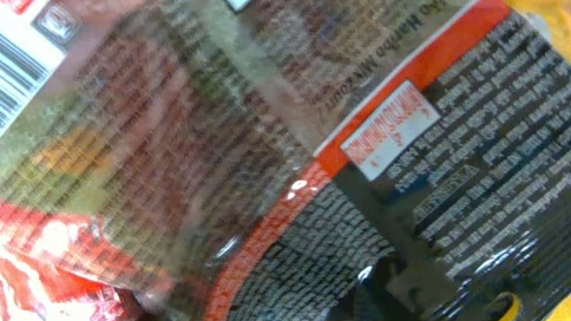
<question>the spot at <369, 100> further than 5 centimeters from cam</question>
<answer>yes</answer>
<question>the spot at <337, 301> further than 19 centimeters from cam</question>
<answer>no</answer>
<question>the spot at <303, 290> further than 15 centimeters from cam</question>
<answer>no</answer>
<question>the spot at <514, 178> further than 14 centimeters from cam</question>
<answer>no</answer>
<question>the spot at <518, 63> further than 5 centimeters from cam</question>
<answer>yes</answer>
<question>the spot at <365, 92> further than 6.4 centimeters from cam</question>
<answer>yes</answer>
